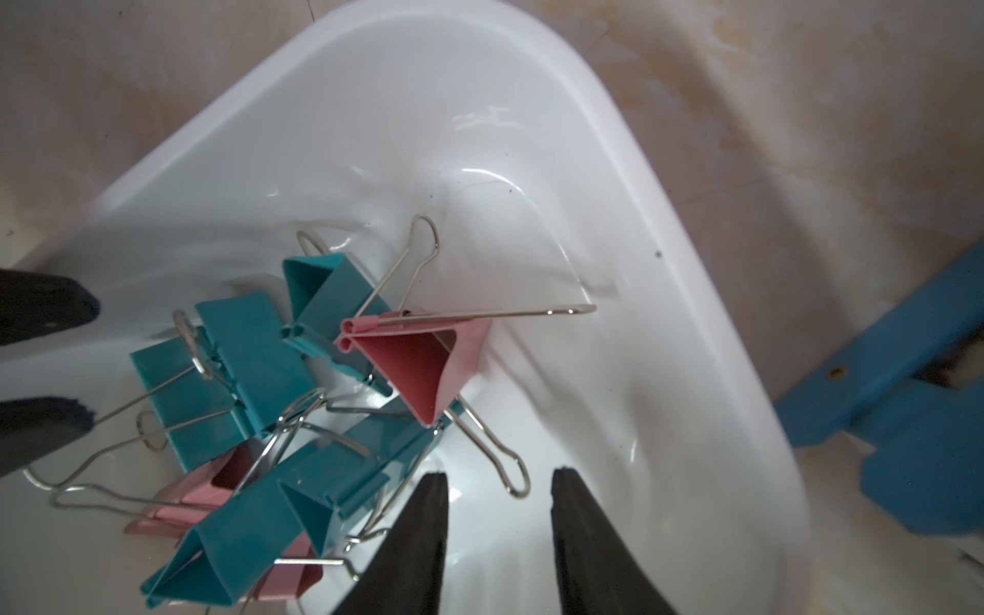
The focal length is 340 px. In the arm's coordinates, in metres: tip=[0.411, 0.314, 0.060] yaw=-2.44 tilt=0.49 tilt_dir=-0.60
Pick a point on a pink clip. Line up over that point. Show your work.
Pink clip: at (425, 387)
Spot straight below the gripper: (511, 440)
Offset right in the image ≈ -0.020 m
Offset up in the image ≈ 0.030 m
Image right, in the arm's axes = (cos(yaw), sin(yaw)) = (cos(-2.44), sin(-2.44)) = (-0.764, -0.645)
Image up, in the arm's axes = (-sin(yaw), cos(yaw)) = (0.645, -0.764)
Move = offset right × image right + offset up × image up = -0.020 × (-0.764, -0.645) + 0.030 × (0.645, -0.764) = (0.035, -0.010) m
Goal = tip + move = (0.411, 0.314) + (0.035, -0.010) = (0.446, 0.304) m
Distance to move = √(0.035² + (-0.010)²) = 0.036 m
Lined up before the move (within 0.02 m)? 0.036 ≥ 0.02, so no
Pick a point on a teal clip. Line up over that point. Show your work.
Teal clip: at (323, 289)
Spot straight below the gripper: (511, 440)
Offset right in the image ≈ -0.049 m
Offset up in the image ≈ 0.054 m
Image right, in the arm's axes = (cos(yaw), sin(yaw)) = (cos(-2.44), sin(-2.44)) = (-0.764, -0.645)
Image up, in the arm's axes = (-sin(yaw), cos(yaw)) = (0.645, -0.764)
Move = offset right × image right + offset up × image up = -0.049 × (-0.764, -0.645) + 0.054 × (0.645, -0.764) = (0.072, -0.010) m
Goal = tip + move = (0.411, 0.314) + (0.072, -0.010) = (0.483, 0.304) m
Distance to move = √(0.072² + (-0.010)²) = 0.073 m
Lined up before the move (within 0.02 m)? 0.073 ≥ 0.02, so no
